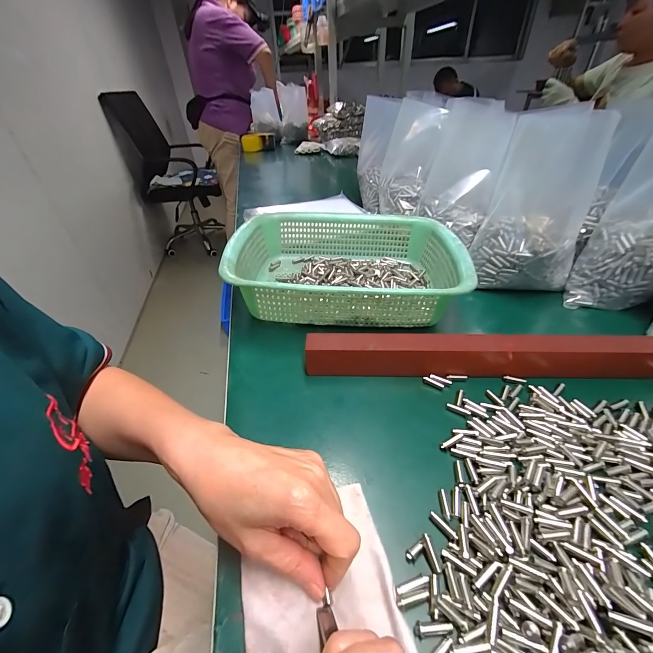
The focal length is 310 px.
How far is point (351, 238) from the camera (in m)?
0.39
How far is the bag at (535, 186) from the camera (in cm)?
43.2
